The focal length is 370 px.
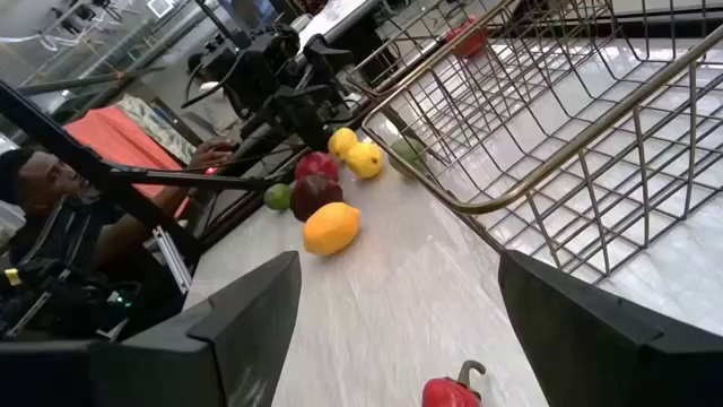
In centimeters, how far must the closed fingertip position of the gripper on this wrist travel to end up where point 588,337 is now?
5.2

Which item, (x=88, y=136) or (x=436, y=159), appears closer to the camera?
(x=436, y=159)

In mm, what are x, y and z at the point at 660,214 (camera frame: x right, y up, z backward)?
(196, -6, -239)

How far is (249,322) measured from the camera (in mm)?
71

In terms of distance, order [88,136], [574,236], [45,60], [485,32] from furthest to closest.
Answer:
[45,60], [88,136], [485,32], [574,236]

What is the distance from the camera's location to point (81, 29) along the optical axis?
349.3 cm

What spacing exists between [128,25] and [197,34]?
634 millimetres

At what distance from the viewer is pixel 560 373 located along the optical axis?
0.256ft

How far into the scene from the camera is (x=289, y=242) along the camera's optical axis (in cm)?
55.2

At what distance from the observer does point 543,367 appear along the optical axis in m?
0.084

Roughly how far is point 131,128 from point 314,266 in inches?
123.59

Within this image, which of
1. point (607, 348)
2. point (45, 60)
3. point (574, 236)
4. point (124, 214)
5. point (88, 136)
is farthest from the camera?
point (45, 60)

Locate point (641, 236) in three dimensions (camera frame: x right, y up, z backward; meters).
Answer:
(0.182, -0.021, -0.237)

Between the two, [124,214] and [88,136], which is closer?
[124,214]

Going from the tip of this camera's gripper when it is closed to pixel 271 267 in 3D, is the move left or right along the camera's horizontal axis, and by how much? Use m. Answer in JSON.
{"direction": "left", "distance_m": 0.034}

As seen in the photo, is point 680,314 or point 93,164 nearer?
point 680,314

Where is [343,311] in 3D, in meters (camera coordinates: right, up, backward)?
(-0.020, -0.105, -0.362)

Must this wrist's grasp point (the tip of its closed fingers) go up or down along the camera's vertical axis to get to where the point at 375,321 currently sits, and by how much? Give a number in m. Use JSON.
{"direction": "down", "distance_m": 0.086}

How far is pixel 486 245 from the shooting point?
1.020 ft

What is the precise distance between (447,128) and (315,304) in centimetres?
29.1

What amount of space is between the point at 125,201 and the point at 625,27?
80.9cm

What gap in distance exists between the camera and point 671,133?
278mm

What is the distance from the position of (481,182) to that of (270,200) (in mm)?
413

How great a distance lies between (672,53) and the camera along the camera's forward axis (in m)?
0.337

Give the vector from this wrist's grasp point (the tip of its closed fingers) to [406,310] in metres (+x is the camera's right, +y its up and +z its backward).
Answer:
(0.025, -0.072, -0.203)

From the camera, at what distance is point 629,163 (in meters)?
0.281

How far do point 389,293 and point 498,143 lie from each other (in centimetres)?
20.7
